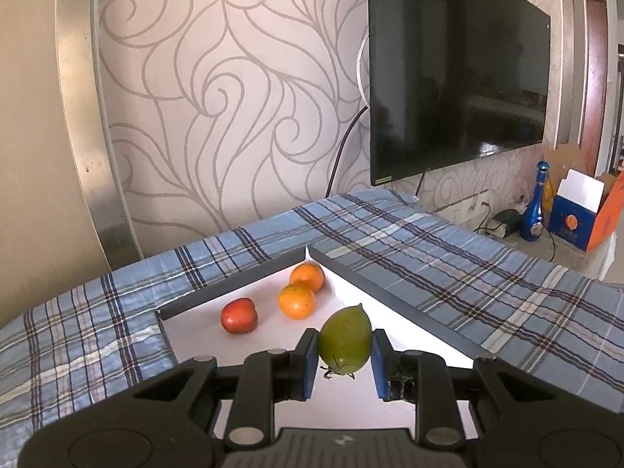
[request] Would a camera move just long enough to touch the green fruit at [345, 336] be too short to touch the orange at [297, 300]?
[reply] Yes
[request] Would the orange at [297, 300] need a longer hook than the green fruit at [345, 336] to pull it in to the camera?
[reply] Yes
